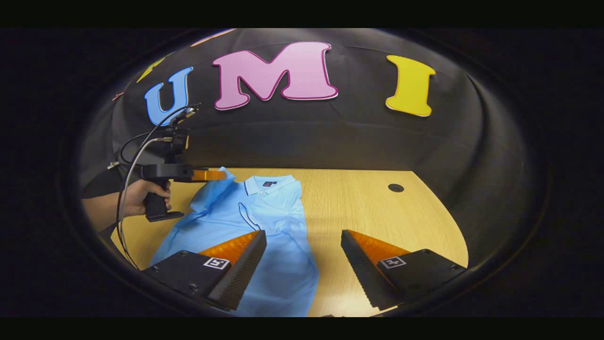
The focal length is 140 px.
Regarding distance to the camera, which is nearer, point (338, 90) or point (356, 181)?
point (338, 90)

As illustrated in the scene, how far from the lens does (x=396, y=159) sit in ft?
1.56

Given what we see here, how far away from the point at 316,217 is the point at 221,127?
464 mm

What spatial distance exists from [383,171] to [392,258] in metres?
0.54

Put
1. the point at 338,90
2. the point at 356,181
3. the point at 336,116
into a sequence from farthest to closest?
the point at 356,181 → the point at 336,116 → the point at 338,90

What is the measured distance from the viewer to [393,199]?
14.45 inches

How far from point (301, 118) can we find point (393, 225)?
0.42 meters

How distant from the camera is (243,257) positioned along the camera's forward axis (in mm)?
84

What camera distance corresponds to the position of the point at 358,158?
50.3 cm

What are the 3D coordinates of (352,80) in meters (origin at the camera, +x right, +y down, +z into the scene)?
(0.134, -0.308, 0.260)

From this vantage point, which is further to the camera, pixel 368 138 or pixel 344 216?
pixel 368 138

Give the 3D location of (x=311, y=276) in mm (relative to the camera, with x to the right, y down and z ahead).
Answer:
(17, 199, 203)

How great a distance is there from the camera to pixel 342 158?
1.674 feet

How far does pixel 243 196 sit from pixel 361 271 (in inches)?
16.44

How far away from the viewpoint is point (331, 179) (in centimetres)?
49.9

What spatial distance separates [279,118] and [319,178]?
0.27 metres

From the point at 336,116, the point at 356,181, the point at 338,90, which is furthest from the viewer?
the point at 356,181

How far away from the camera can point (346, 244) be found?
0.12 metres

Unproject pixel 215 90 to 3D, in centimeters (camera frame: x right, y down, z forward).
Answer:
(-27.7, -33.1, 28.3)

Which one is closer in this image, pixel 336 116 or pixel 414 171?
pixel 336 116

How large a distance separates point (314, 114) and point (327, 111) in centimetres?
4.1

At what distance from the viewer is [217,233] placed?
0.28 meters

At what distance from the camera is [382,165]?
51.0 centimetres
